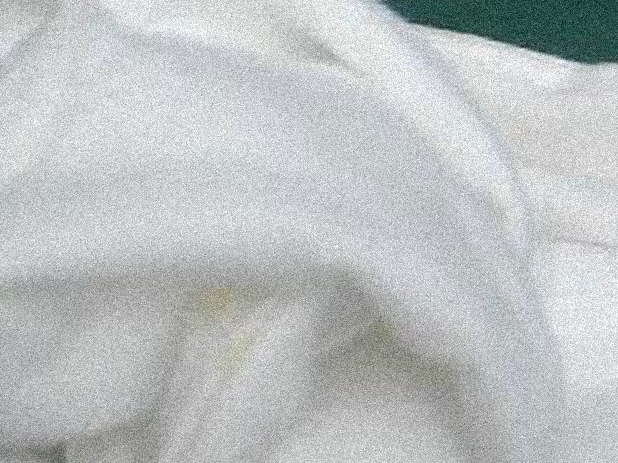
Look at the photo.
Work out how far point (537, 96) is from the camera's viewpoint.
Approximately 26.0 cm.
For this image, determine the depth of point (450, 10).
Estimated at 28.7 cm.
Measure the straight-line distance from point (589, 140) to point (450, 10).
Just about 5.3 cm.
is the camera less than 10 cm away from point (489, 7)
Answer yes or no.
no
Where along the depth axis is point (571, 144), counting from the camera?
Point (571, 144) sits about 25.8 cm away.
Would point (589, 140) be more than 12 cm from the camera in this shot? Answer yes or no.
yes
